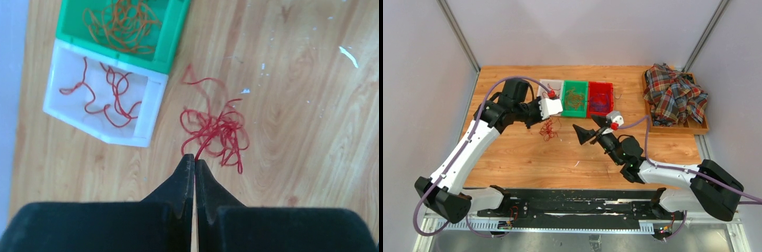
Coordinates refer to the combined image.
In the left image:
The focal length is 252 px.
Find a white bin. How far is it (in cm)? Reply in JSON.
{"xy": [149, 114], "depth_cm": 39.0}
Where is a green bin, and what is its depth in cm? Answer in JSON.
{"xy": [175, 32], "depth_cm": 36.2}
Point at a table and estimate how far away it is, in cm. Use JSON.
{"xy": [317, 123], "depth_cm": 33.9}
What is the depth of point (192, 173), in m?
0.113
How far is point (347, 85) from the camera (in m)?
0.321
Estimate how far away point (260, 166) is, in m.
0.373
